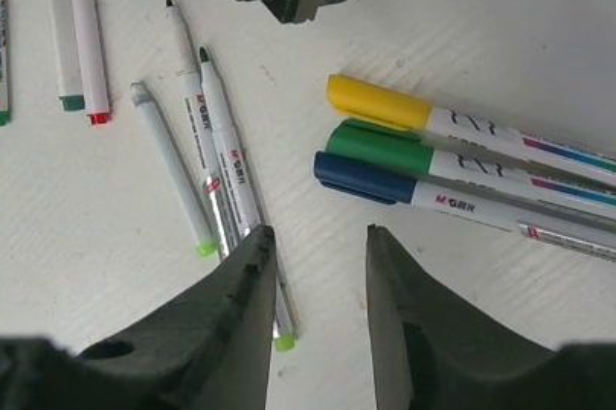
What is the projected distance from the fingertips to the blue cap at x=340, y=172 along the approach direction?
0.068 meters
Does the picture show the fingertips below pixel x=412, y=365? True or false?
false
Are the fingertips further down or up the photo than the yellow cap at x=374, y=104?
down
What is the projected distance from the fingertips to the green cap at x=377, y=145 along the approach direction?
0.074 meters
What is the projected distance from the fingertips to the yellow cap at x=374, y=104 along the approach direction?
0.085 meters
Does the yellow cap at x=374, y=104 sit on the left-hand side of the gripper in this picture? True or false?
false
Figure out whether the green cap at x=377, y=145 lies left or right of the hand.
right
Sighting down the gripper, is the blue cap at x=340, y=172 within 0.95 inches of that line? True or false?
false
